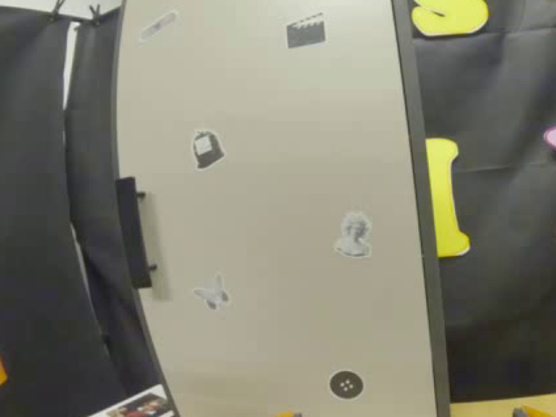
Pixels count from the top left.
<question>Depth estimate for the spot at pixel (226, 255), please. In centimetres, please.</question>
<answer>50.2</answer>
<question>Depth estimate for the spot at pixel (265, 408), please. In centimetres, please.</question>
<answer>49.8</answer>
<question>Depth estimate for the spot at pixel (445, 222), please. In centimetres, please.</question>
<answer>90.9</answer>
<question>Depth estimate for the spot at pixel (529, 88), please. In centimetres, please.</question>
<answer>83.4</answer>
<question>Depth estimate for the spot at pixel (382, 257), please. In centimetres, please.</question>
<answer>44.2</answer>
